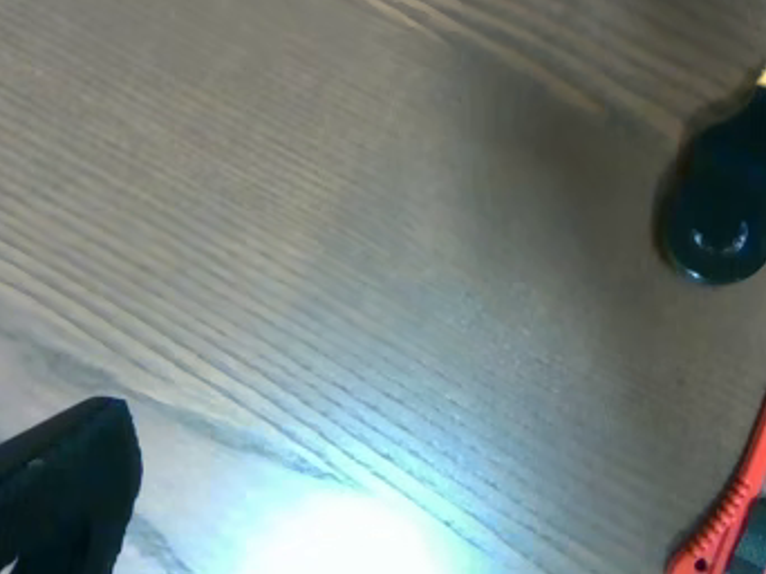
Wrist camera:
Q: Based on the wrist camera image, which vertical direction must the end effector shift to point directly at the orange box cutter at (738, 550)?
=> Down
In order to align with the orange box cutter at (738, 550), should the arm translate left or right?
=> Right
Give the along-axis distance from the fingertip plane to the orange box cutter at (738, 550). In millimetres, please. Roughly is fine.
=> Approx. 114 millimetres
